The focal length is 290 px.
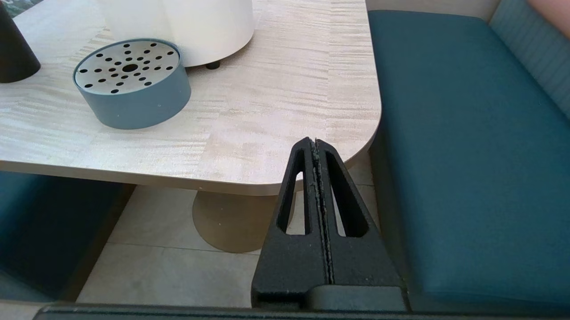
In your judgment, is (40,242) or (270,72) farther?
(40,242)

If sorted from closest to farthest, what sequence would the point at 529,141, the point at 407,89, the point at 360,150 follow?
the point at 360,150, the point at 529,141, the point at 407,89

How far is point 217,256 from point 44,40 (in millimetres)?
748

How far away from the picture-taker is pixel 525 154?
2.355ft

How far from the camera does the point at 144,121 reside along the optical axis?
1.096ft

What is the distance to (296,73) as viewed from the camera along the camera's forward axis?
0.40m

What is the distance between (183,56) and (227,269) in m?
0.76

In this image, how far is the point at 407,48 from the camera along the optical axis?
104.2 centimetres

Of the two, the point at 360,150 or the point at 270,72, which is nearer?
the point at 360,150

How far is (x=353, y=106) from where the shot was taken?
35.5 cm

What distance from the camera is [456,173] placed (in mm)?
686

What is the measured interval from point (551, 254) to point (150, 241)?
3.633 ft

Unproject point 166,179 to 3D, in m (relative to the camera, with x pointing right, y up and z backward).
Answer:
(-0.123, -0.020, -0.297)

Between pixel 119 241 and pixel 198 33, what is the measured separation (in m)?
0.93

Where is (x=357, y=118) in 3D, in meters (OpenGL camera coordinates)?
(0.084, 0.049, -0.341)

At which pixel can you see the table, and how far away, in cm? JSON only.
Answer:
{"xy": [285, 110], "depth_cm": 34.8}

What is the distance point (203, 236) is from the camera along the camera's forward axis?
1028 mm

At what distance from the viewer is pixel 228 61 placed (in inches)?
16.88
